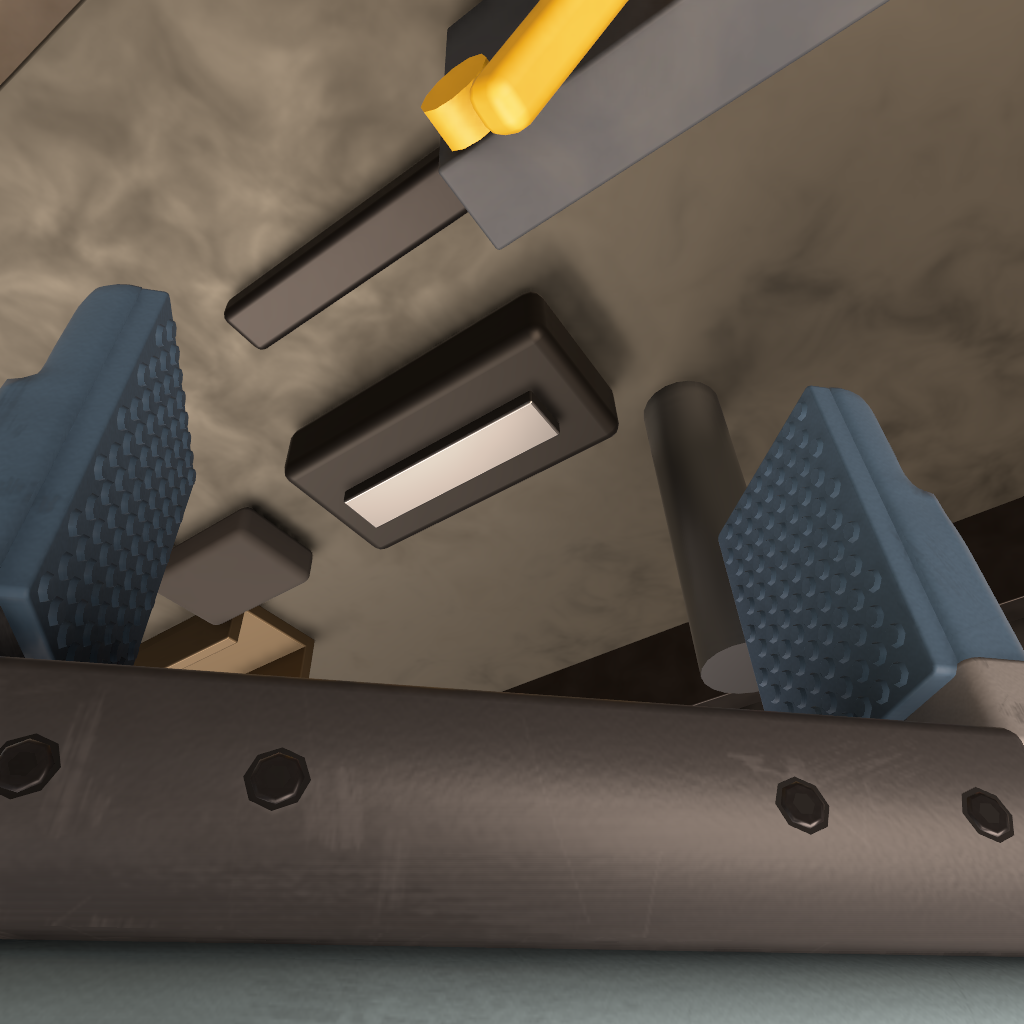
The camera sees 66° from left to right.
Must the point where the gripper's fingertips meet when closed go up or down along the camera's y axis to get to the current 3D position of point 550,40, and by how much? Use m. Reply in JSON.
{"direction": "up", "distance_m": 0.120}

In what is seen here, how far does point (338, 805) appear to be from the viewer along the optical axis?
0.196 ft

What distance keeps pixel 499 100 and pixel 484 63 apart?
5.5cm

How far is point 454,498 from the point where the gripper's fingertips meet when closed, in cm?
45.0

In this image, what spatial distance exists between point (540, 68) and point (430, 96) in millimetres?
68

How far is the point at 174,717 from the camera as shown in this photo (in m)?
0.062

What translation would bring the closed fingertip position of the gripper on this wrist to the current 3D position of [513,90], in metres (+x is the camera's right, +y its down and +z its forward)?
(0.004, -0.104, 0.090)

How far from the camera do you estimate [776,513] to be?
0.130 metres

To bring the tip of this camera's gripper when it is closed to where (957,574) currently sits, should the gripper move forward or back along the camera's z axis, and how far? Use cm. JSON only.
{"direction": "back", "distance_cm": 3.1}

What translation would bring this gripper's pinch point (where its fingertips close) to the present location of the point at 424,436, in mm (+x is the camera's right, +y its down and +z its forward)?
(-55, -38, 403)

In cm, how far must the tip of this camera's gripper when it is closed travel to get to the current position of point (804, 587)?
5.5

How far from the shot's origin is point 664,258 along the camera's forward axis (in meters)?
0.497

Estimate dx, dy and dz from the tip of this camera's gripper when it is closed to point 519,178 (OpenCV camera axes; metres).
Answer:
(0.007, -0.111, 0.163)

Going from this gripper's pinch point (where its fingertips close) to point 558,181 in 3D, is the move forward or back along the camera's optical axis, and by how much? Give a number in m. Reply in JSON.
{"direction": "forward", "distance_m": 0.165}

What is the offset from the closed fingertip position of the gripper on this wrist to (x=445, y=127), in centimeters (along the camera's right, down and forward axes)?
(-1.9, -11.9, 14.1)

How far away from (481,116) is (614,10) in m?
0.052

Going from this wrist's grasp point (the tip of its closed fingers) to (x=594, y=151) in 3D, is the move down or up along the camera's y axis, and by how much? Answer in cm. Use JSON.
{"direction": "up", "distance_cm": 11.8}

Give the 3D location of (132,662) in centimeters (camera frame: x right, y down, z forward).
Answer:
(-5.3, 2.1, 11.1)

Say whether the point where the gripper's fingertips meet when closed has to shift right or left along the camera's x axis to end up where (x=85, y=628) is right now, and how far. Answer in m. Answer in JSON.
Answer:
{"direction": "left", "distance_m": 0.045}

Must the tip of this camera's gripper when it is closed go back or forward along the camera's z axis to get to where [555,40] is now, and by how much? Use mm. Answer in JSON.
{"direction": "forward", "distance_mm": 95}
